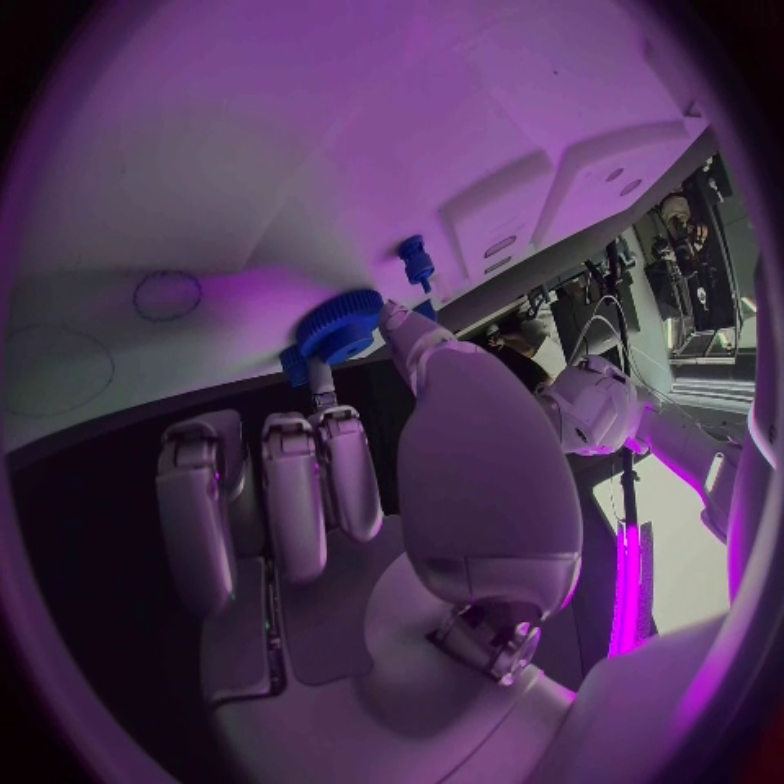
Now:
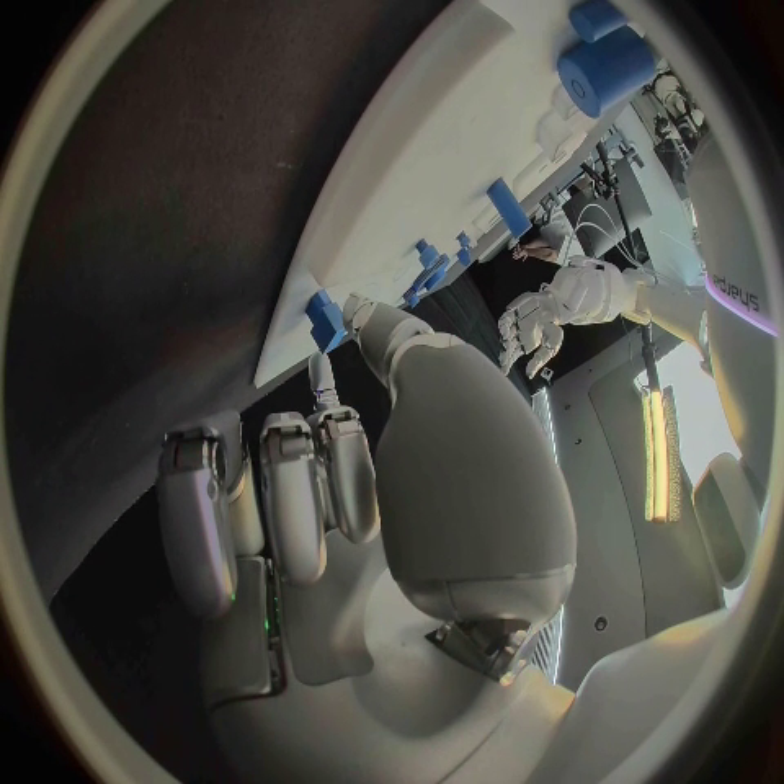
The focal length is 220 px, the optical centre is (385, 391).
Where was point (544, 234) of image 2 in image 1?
[524, 329]
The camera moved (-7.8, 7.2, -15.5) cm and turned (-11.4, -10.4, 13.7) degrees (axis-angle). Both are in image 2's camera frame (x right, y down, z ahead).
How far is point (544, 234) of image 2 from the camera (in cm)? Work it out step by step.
Match in image 1: (524, 329)
Lens distortion: too large to triangulate
Estimated depth ≈ 142.6 cm
